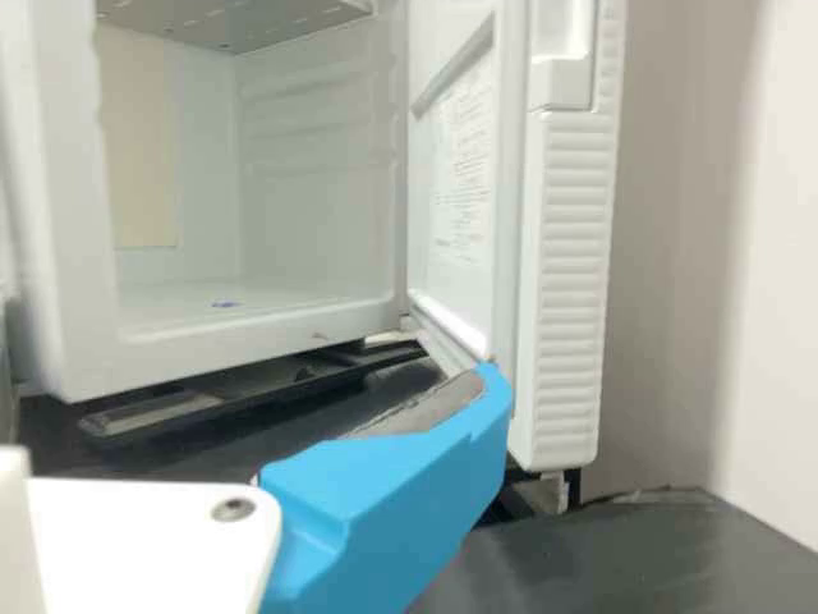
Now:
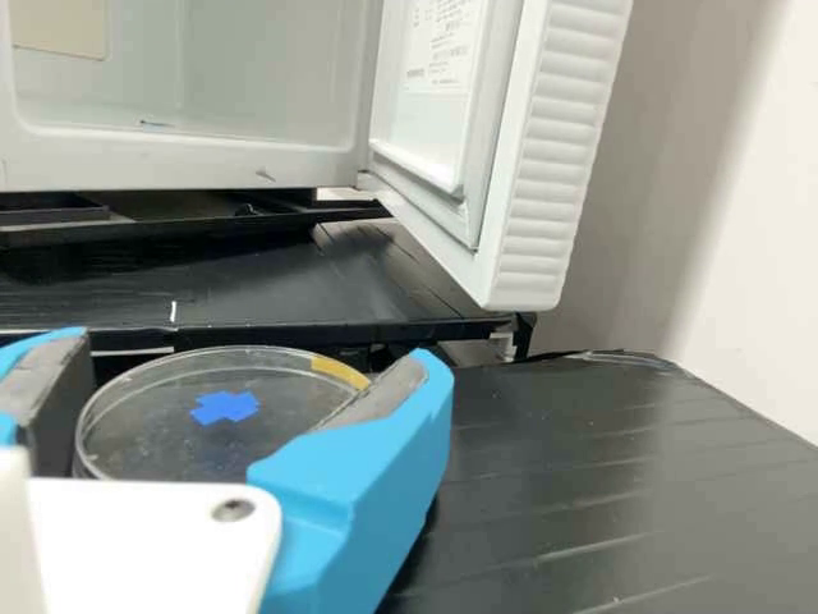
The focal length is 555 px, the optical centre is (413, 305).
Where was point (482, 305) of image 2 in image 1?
[526, 466]
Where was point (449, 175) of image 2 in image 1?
[481, 345]
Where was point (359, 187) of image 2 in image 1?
[402, 329]
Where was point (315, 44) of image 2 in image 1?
[353, 214]
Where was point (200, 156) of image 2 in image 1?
[264, 332]
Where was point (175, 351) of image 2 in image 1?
hidden
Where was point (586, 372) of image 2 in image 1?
[636, 518]
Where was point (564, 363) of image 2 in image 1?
[614, 510]
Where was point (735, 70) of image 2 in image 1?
[721, 226]
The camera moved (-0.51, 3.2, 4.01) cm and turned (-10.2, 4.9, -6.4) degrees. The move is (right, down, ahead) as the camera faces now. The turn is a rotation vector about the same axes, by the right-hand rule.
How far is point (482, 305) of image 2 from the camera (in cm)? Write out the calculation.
In image 1: (526, 466)
Lens distortion: small
Corrected for the turn = (526, 466) rotated by (10.2, -4.9, 6.4) degrees = (462, 370)
Disparity in y = 370 - 305 = 65 px
Pixels from centre = 370 - 305 = 65 px
Depth = (focal length * move down - pixels from centre * move ahead) / disparity = (555 * 3.2 - 65 * 4.01) / 65 = (1776 - 260.65) / 65 = 1515.35 / 65 = 23.3 cm
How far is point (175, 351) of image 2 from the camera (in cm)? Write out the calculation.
In image 1: hidden, so can't triangulate
Estimated depth ≈ 27.1 cm
